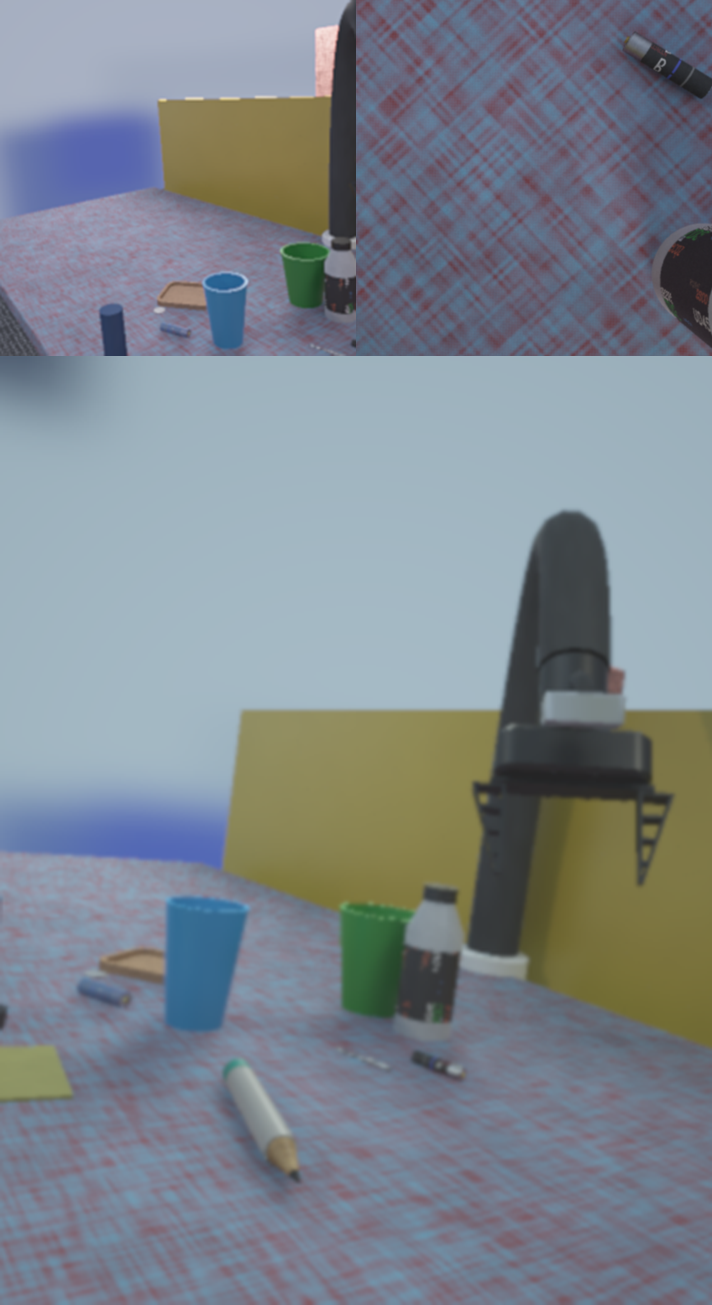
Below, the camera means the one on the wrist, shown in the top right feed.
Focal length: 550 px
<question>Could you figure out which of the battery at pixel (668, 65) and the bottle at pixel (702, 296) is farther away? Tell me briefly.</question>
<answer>That would be the battery.</answer>
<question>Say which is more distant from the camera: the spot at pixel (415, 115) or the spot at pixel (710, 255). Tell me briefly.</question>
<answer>The spot at pixel (415, 115), I'd say.</answer>
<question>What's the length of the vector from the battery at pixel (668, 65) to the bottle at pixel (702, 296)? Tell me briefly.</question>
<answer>Just about 4.4 in.</answer>
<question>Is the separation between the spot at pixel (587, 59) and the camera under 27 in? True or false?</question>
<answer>true</answer>
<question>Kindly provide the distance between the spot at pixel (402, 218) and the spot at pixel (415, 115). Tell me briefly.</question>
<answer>It's about 2.0 in.</answer>
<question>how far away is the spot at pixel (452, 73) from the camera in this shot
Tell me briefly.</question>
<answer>I'd estimate 10.6 in.</answer>
